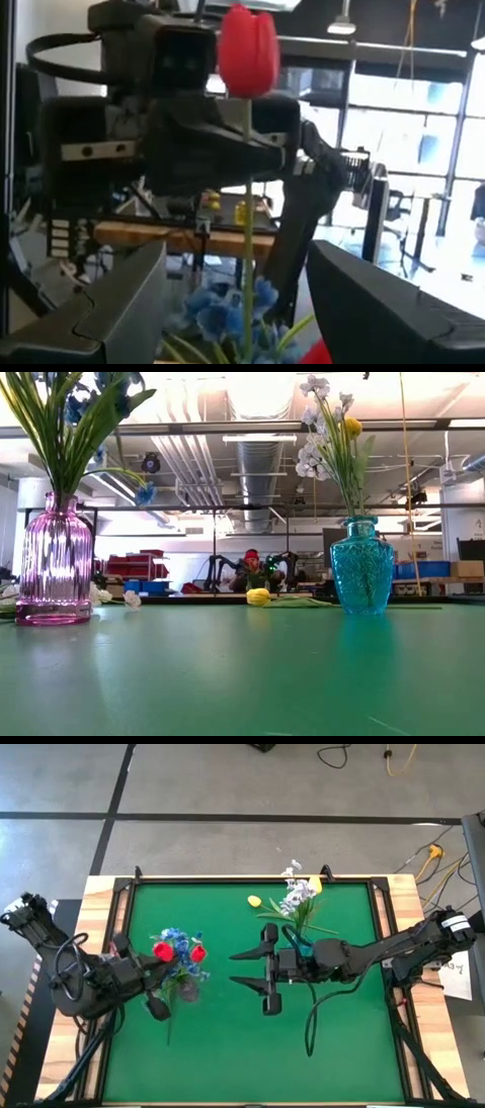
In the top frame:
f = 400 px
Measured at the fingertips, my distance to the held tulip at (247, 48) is 0.127 meters.
